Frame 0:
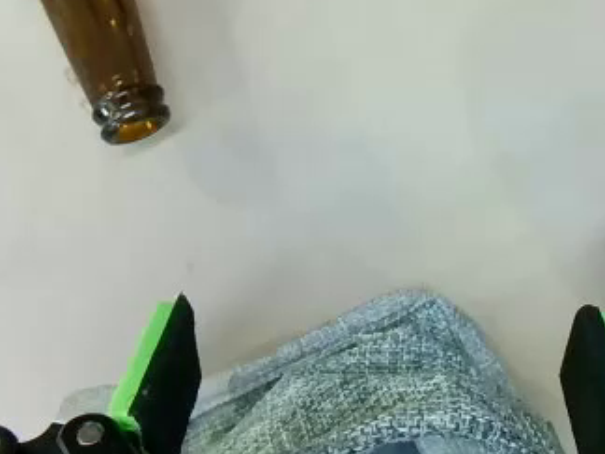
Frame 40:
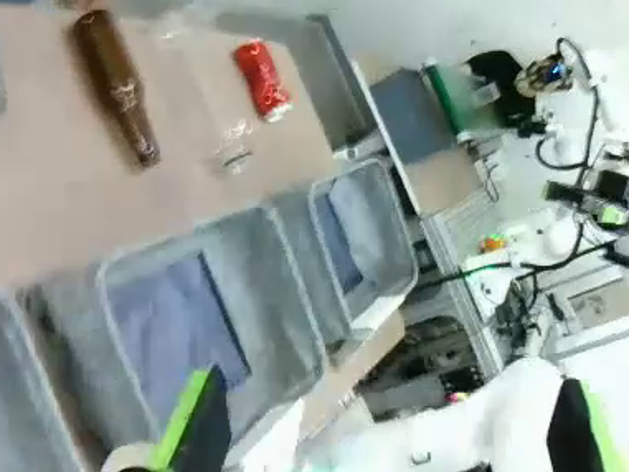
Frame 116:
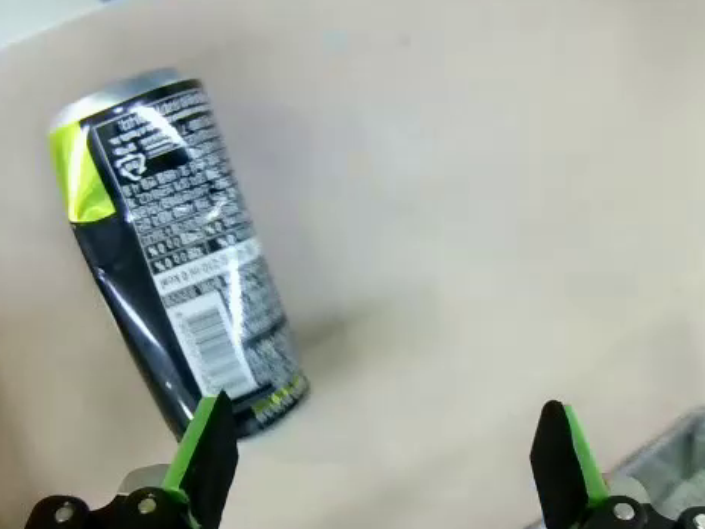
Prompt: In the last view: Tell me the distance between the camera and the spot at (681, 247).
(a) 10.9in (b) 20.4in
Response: a

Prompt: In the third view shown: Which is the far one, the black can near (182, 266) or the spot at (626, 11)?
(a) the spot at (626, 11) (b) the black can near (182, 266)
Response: a

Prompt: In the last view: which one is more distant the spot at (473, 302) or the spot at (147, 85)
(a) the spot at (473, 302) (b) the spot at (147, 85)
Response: a

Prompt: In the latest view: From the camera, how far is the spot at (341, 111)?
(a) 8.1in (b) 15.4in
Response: a

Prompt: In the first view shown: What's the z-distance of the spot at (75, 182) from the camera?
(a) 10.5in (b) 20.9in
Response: a

